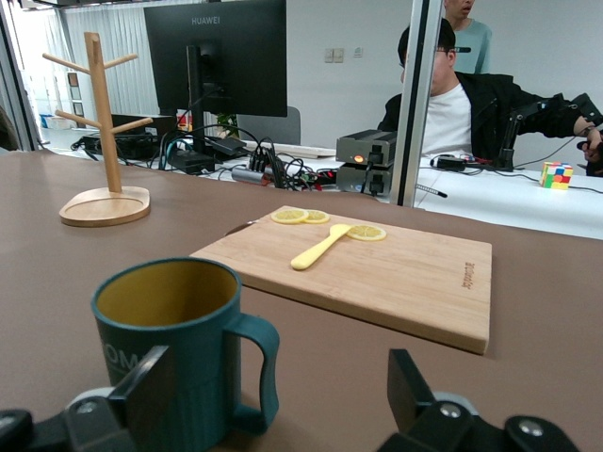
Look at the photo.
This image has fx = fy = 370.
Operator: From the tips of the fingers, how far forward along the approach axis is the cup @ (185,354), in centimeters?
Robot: 1.9 centimeters
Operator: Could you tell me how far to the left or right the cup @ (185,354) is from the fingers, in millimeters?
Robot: 50 millimeters to the left
